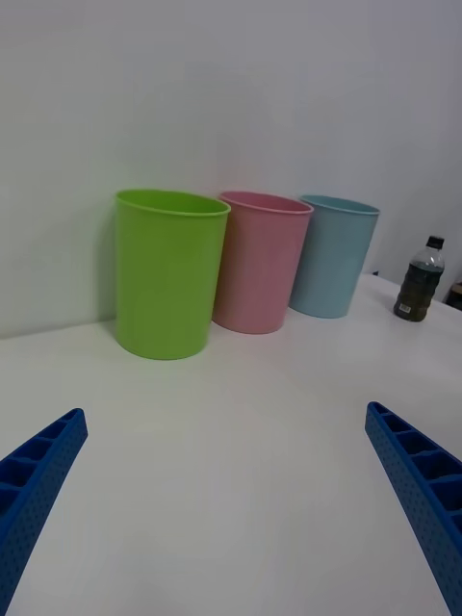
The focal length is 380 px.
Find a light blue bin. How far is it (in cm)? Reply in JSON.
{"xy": [332, 255], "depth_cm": 68.0}
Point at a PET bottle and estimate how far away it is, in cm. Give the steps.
Position in the image: (421, 280)
Endpoints: (405, 320), (438, 237)
Size in the image = √((438 − 405)² + (320 − 237)²) = 89 px
Physical size ≈ 18.1 cm
Depth = focal length × physical size ÷ size in the image = 380 × 18.1 ÷ 89 = 77.3 cm
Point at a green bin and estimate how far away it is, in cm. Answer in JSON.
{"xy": [168, 272], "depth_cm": 48.5}
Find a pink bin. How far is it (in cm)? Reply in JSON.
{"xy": [260, 262], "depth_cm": 58.1}
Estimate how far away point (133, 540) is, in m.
0.305
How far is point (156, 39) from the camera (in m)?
0.482
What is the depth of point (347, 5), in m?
0.633
